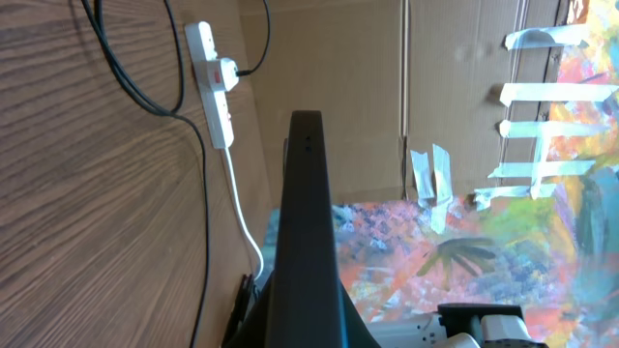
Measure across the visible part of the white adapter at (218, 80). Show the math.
Physical size ≈ 20.3 cm
Opposite edges: (203, 21), (233, 139)
Size in pixels = √((233 − 203)² + (139 − 21)²) = 122 px
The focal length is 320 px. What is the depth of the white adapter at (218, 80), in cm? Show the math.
Distance = focal length × physical size ÷ size in pixels = 320 × 20.3 ÷ 122 = 53.2 cm
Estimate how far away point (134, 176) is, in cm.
32.6
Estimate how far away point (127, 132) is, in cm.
32.0
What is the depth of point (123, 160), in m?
0.311
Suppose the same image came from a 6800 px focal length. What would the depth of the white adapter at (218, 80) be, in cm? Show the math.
Distance = focal length × physical size ÷ size in pixels = 6800 × 20.3 ÷ 122 = 1131.5 cm
